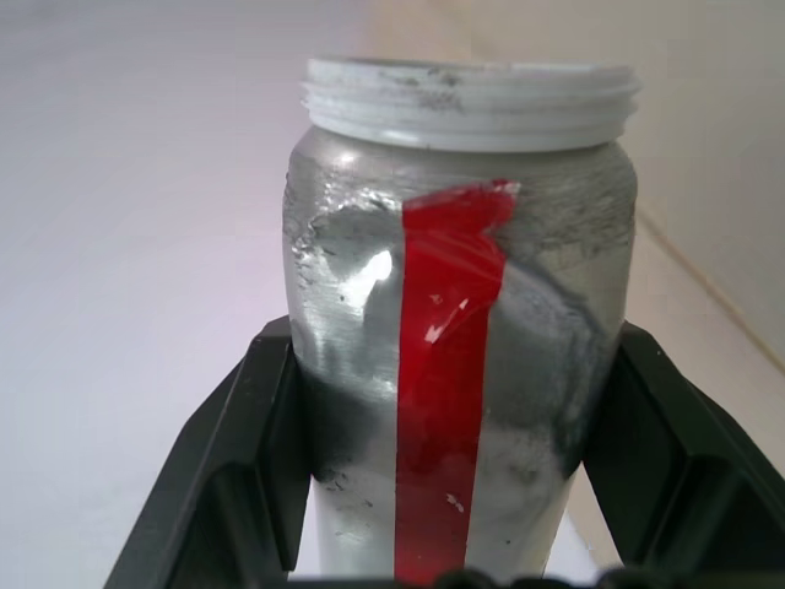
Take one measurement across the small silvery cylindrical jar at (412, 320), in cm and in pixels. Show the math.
Physical span ≈ 4.7 cm
Edges: (289, 318), (619, 326)
Span in pixels = √((619 - 289)² + (326 - 318)²) = 330 px
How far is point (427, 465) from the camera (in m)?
0.068
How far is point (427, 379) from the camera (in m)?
0.062
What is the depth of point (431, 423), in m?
0.064
